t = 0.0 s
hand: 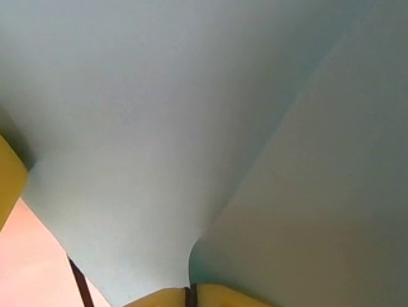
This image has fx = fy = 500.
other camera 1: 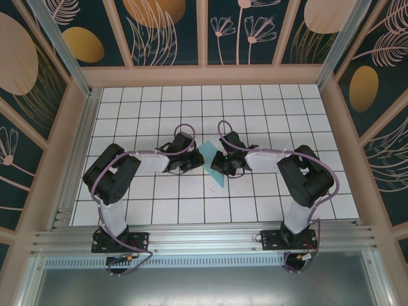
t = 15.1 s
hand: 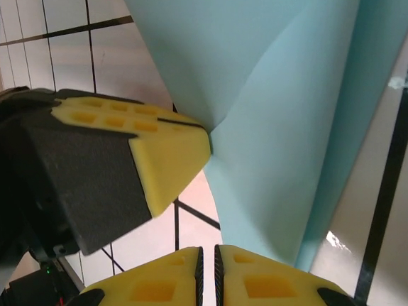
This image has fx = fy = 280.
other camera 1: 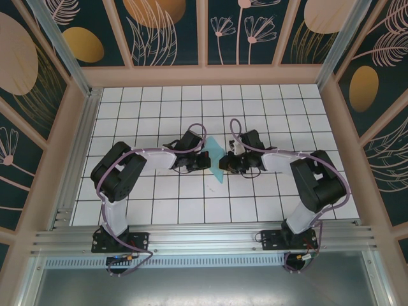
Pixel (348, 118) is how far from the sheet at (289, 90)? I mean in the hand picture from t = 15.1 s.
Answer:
Roughly 0.022 metres.
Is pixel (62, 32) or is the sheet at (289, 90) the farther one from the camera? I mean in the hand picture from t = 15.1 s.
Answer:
Pixel (62, 32).
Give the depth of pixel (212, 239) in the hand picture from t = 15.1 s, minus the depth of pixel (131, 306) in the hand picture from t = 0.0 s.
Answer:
0.062 metres.
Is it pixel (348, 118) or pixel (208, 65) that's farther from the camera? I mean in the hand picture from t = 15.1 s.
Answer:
Pixel (208, 65).
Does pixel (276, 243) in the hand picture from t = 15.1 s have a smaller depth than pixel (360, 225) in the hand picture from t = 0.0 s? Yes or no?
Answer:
No.
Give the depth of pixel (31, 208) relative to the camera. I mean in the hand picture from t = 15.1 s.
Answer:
Roughly 0.108 metres.
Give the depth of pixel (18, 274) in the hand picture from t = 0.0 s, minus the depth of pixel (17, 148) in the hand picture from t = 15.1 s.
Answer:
0.045 metres.
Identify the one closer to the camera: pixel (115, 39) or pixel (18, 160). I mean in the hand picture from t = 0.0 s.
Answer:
Pixel (115, 39).
